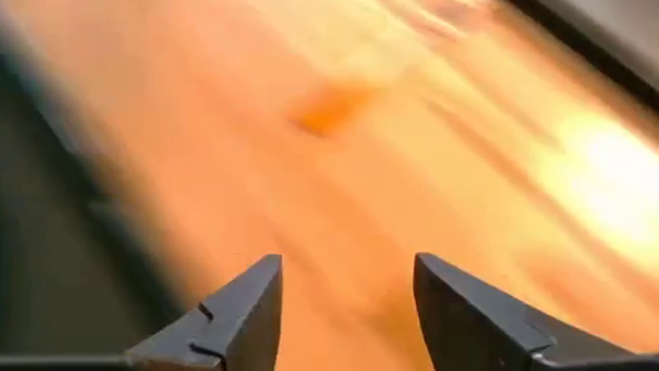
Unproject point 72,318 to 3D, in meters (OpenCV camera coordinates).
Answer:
(-0.116, 0.060, 0.176)

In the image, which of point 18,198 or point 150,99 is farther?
point 150,99

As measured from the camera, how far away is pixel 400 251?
225 millimetres

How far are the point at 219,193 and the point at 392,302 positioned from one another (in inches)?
4.29

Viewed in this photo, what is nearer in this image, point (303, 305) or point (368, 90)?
point (303, 305)

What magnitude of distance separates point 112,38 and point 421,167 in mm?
211

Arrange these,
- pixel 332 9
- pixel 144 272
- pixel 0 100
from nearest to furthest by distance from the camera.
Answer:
pixel 144 272
pixel 0 100
pixel 332 9

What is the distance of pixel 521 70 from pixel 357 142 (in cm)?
15.2

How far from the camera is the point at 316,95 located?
0.867 feet

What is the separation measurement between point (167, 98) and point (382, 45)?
6.05 inches

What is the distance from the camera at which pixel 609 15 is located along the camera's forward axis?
0.34 meters

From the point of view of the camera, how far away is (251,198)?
0.22m

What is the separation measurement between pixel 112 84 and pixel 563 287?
28.9 centimetres

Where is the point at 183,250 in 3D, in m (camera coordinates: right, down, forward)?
(-0.074, 0.033, 0.202)

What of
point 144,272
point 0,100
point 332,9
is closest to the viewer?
point 144,272

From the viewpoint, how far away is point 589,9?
1.095 feet

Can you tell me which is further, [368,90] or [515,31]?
[515,31]

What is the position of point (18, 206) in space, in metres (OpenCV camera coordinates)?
(-0.154, 0.010, 0.194)

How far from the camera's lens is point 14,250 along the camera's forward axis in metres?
0.18

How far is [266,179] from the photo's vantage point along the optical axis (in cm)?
23.0

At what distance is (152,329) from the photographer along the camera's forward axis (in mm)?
180

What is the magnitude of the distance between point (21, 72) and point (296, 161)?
0.550 ft

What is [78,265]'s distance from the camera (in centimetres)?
18.7
